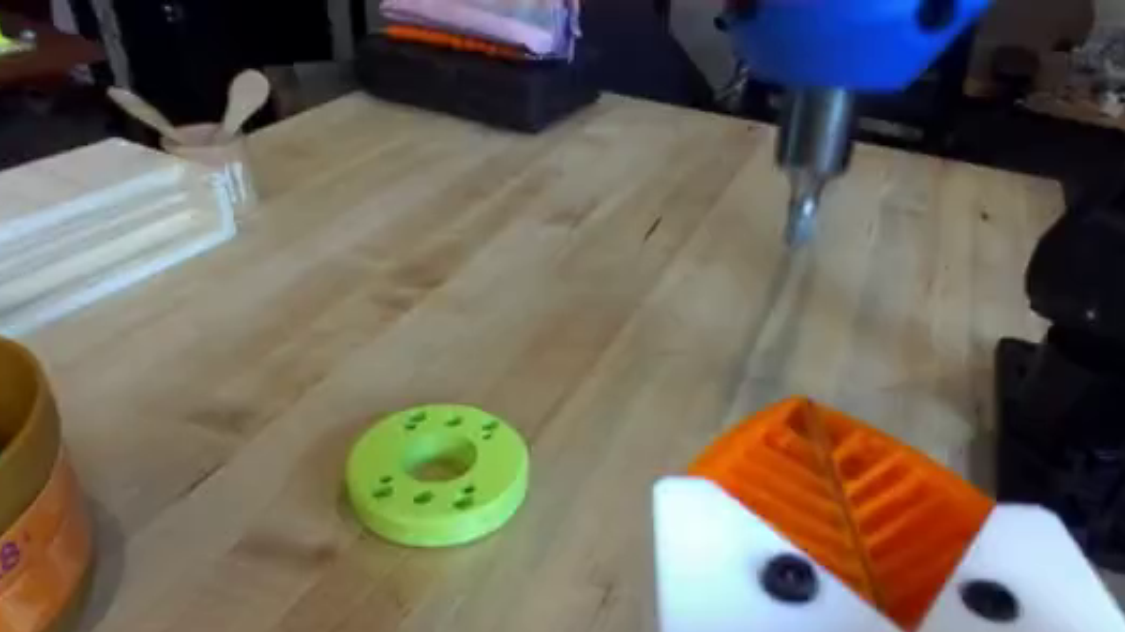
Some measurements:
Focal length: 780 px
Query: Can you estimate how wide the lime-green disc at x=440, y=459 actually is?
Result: 8.7 centimetres
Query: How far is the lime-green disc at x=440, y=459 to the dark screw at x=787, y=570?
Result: 31.3 centimetres
